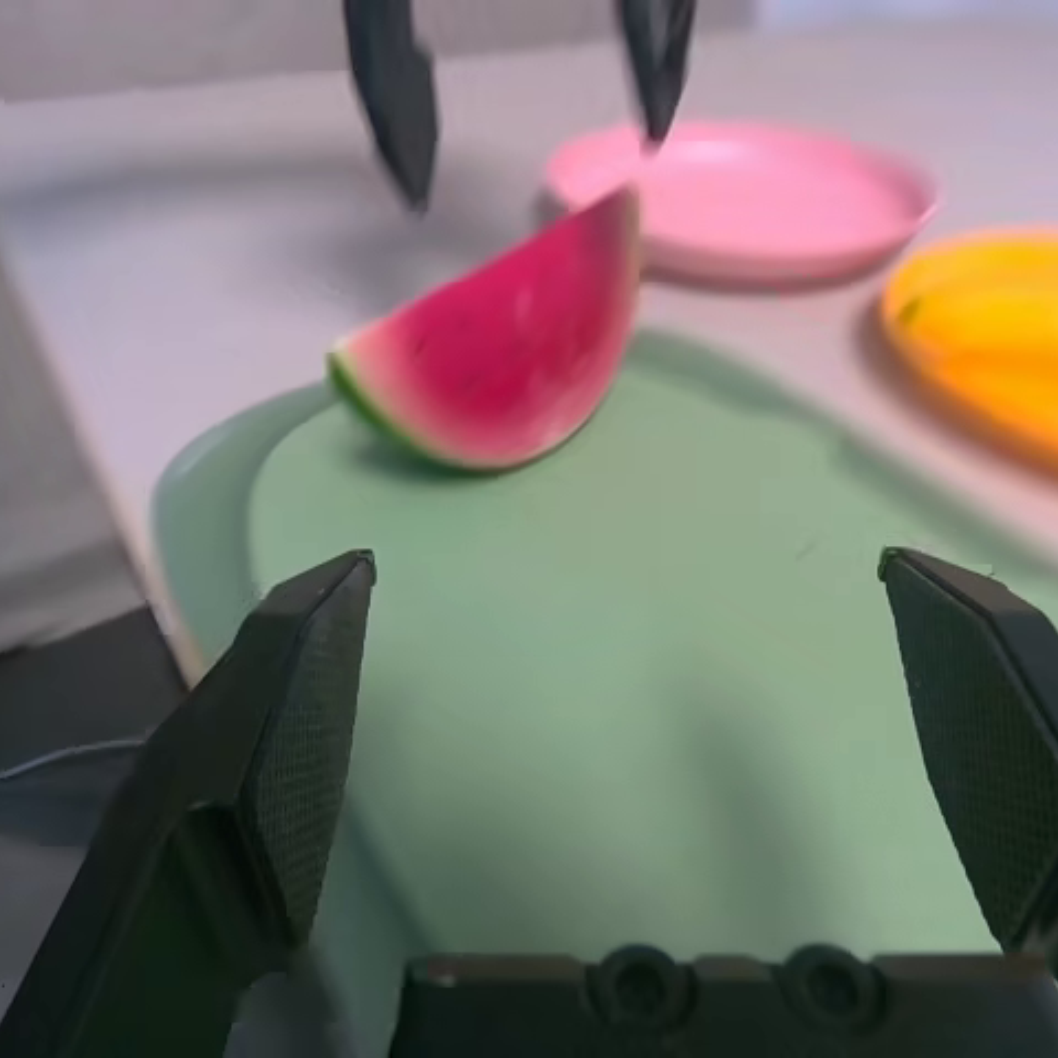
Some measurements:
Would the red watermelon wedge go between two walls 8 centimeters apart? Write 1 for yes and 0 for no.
1
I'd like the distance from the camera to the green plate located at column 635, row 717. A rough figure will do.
19 centimeters
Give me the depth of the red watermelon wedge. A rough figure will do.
24 centimeters
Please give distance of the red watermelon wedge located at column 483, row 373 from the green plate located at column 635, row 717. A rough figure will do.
10 centimeters
